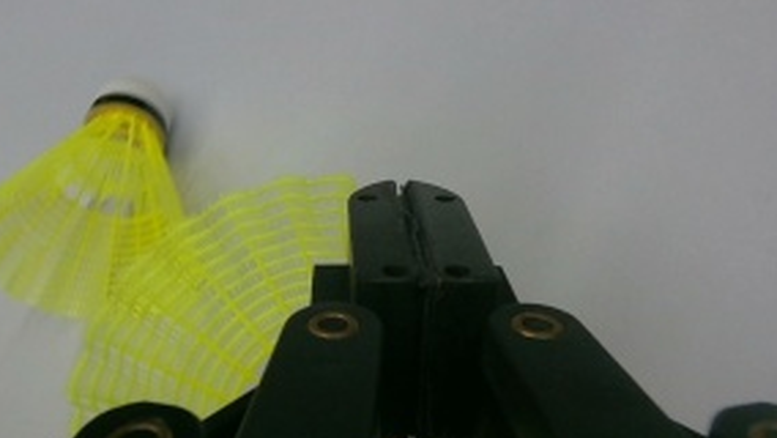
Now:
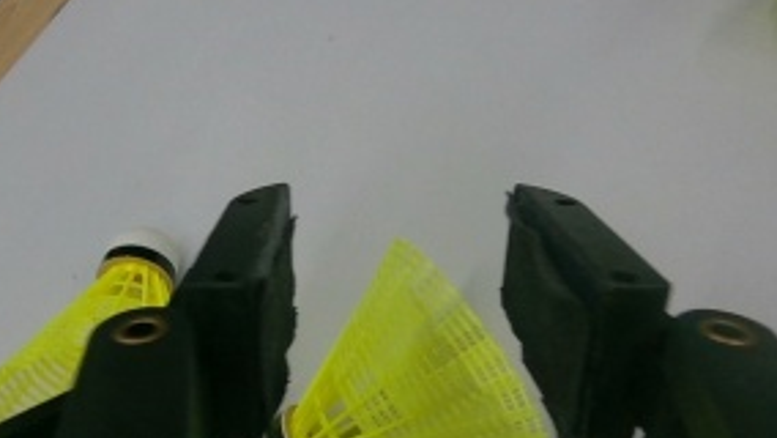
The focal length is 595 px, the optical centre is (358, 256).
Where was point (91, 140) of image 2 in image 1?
[77, 2]
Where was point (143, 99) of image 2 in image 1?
out of view
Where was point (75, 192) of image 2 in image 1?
[63, 56]
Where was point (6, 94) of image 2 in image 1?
out of view
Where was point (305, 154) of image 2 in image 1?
out of view
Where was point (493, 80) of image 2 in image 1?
out of view
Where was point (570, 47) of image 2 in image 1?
out of view
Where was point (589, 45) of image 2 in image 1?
out of view
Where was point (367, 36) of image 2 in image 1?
out of view
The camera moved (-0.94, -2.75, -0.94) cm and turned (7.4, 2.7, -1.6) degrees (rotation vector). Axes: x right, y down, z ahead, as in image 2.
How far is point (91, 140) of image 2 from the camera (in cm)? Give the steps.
Match in image 1: (77, 2)
Lens distortion: small
Without the rotation = (77, 2) rotated by (-7.4, -2.7, 1.6) degrees = (62, 76)
Disparity in y = 76 - 140 = -64 px
Pixels from centre = 76 - 256 = -180 px
Depth = (focal length × move down - pixels from centre × move ahead) / disparity = (595 × (-2.75) - (-180) × (-0.94)) / (-64) = (-1636.25 - 169.2) / (-64) = -1805.45 / (-64) = 28.2 cm
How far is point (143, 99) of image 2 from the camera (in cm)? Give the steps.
Match in image 1: out of view, so can't triangulate
Estimated depth ≈ 27.9 cm
